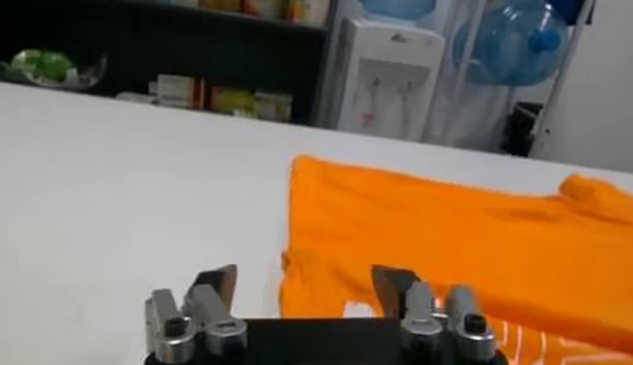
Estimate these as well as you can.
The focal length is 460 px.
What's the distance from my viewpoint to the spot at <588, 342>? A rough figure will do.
about 301 millimeters
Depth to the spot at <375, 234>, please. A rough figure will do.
about 394 millimeters
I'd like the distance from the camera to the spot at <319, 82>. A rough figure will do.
about 1700 millimeters
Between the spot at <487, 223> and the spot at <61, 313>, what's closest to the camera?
the spot at <61, 313>
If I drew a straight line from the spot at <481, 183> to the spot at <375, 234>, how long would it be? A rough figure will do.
about 224 millimeters
